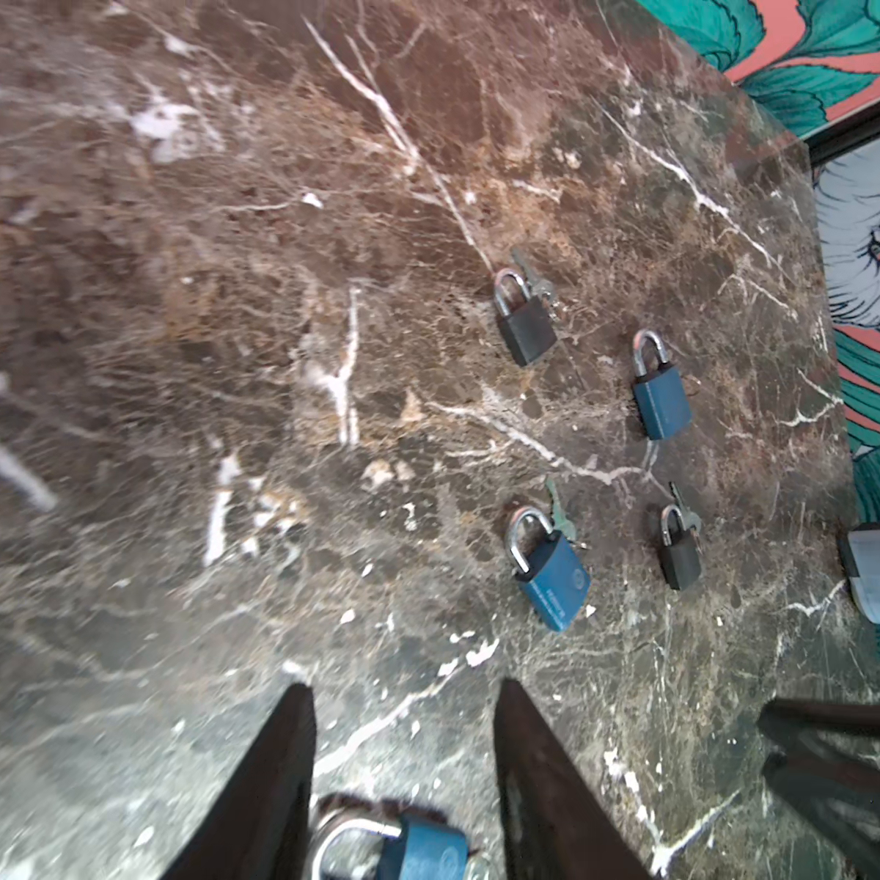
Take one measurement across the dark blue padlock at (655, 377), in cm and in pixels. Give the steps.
Physical size ≈ 7.4 cm
Edges: (642, 330), (671, 434)
Size in pixels = √((671 − 642)² + (434 − 330)²) = 108 px
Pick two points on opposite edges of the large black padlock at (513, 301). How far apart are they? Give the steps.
Physical size ≈ 5.4 cm
Edges: (499, 271), (541, 357)
Size in pixels = √((541 − 499)² + (357 − 271)²) = 96 px
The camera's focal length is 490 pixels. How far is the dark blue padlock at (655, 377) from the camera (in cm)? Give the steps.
Distance from the camera = focal length × physical size / size in pixels = 490 × 7.4 / 108 = 33.6 cm
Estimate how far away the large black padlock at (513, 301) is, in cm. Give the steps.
Distance from the camera = focal length × physical size / size in pixels = 490 × 5.4 / 96 = 27.6 cm
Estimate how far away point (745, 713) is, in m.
0.373
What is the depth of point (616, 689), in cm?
29.9
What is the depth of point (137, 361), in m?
0.182
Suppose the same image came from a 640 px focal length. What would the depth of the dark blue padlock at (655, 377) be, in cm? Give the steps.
Distance from the camera = focal length × physical size / size in pixels = 640 × 7.4 / 108 = 43.9 cm
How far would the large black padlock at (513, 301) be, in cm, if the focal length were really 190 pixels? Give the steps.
Distance from the camera = focal length × physical size / size in pixels = 190 × 5.4 / 96 = 10.7 cm
